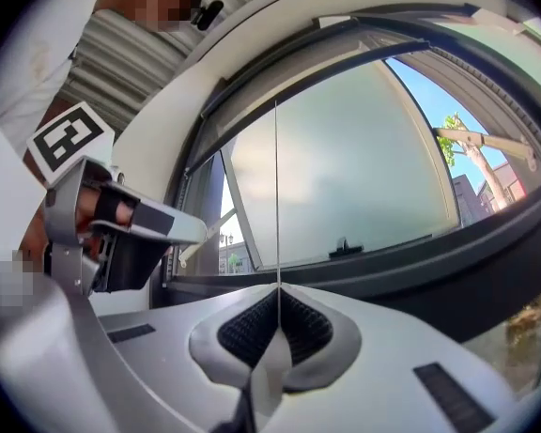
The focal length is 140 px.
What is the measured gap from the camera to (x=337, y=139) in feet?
1.409

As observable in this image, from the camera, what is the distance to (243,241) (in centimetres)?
63.6

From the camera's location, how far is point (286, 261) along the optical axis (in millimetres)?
564

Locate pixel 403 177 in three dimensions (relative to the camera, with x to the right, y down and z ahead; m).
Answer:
(0.415, -0.124, 0.330)

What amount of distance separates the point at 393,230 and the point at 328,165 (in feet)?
1.010

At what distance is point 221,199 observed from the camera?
2.055ft

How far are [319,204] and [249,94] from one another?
1.913 ft

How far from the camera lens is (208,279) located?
0.851 feet

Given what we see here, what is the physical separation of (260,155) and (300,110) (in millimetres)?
252

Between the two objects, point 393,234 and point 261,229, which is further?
point 261,229

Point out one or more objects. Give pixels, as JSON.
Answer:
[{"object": "cord", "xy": [277, 206]}]

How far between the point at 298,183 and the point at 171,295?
0.538 metres

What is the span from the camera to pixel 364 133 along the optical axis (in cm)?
37.8

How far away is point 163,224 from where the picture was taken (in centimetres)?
10.5

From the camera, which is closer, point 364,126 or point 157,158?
point 364,126

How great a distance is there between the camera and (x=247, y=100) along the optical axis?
1.812 ft

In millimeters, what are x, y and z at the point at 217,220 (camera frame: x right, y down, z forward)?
(-217, 16, 567)

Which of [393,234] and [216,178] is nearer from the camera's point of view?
[393,234]
